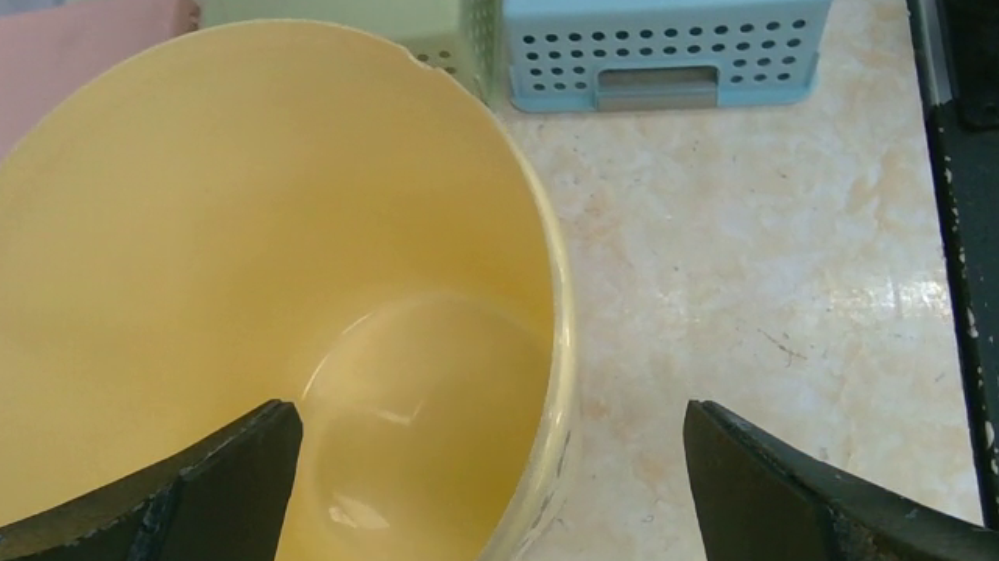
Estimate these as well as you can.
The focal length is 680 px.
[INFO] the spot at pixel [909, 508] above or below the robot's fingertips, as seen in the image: below
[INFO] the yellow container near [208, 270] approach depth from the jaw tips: 157 mm
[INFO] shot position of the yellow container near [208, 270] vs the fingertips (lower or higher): higher
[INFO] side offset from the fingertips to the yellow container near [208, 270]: left: 140 mm
